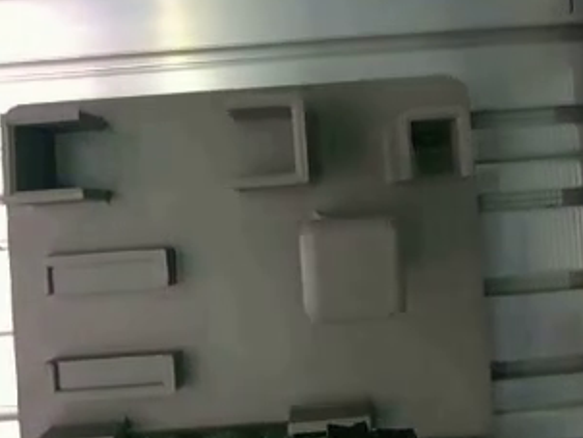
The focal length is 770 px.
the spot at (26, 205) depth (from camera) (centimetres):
35.8
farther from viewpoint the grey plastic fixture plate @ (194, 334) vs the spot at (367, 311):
grey plastic fixture plate @ (194, 334)
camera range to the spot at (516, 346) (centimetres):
36.2
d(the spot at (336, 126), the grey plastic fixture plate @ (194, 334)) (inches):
4.6
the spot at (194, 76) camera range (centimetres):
36.3
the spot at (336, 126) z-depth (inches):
14.0
